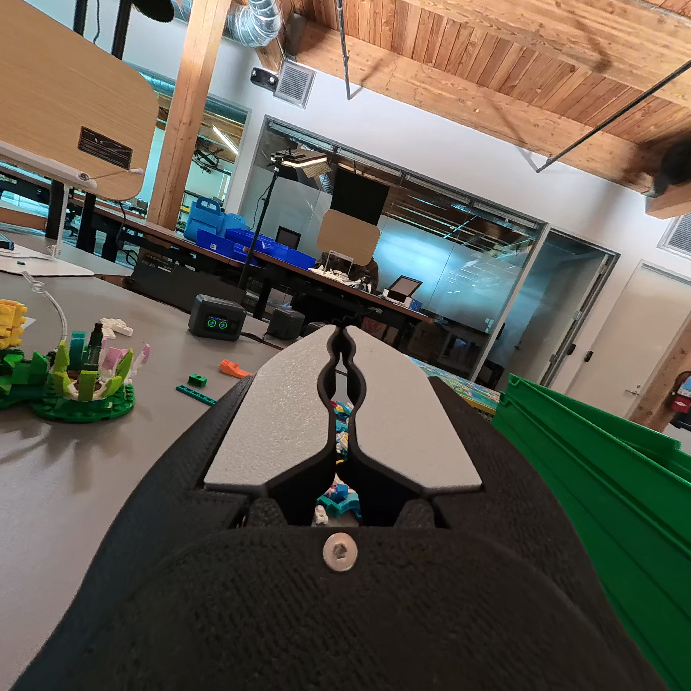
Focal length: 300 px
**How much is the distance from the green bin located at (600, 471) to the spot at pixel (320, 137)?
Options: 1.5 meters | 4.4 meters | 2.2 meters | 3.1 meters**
4.4 meters

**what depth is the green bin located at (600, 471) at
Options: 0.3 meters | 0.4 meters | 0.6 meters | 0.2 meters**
0.2 meters

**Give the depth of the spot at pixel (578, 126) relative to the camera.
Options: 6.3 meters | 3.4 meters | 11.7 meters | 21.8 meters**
3.4 meters

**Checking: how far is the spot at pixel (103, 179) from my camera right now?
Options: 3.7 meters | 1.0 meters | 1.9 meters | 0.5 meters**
0.5 meters

